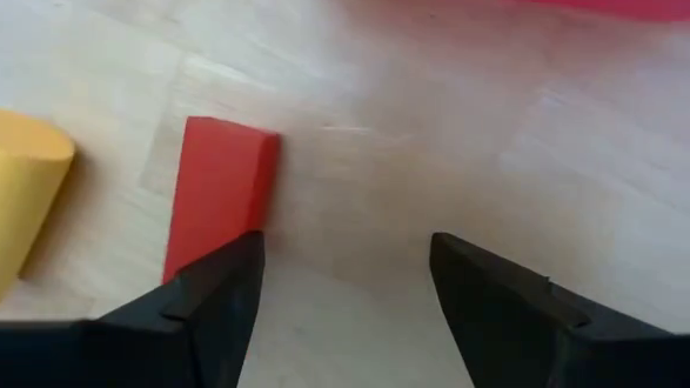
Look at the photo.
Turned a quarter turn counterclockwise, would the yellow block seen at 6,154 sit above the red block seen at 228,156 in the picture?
no

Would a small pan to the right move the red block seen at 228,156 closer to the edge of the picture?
yes

